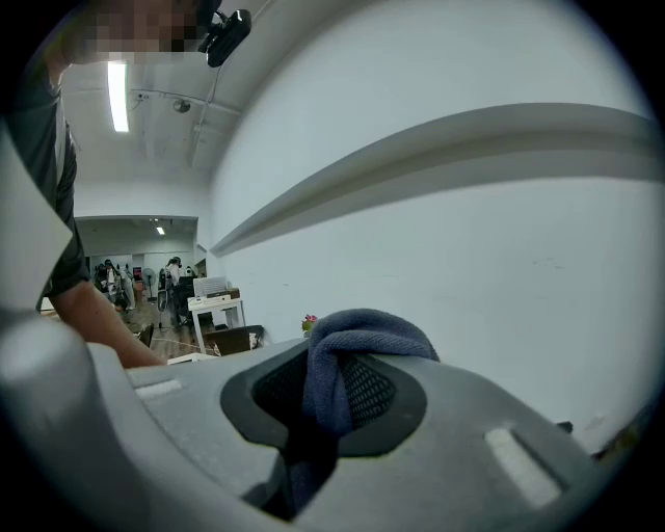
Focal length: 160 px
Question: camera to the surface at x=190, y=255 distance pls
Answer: 469.7 centimetres.

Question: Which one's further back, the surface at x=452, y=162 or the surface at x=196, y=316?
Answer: The surface at x=196, y=316.

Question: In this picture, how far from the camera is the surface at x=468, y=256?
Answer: 39.9 centimetres.

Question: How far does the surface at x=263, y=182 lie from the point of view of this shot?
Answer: 87.1 centimetres.

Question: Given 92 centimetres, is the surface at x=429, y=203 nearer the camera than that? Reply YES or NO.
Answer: YES.

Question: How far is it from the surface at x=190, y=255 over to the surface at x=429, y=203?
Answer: 697.5 centimetres.

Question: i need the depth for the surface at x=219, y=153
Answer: 191.7 centimetres.

